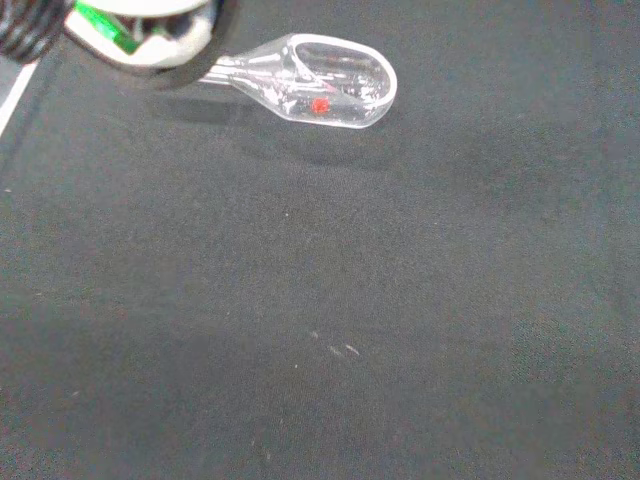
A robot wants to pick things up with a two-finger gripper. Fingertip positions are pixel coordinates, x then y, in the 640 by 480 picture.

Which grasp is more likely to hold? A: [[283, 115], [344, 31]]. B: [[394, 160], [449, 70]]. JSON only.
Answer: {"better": "A", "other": "misses"}

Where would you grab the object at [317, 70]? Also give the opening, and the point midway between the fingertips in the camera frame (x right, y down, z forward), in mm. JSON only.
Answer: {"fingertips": [[290, 112], [357, 37]], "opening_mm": 57, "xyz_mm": [1, -78, 285]}

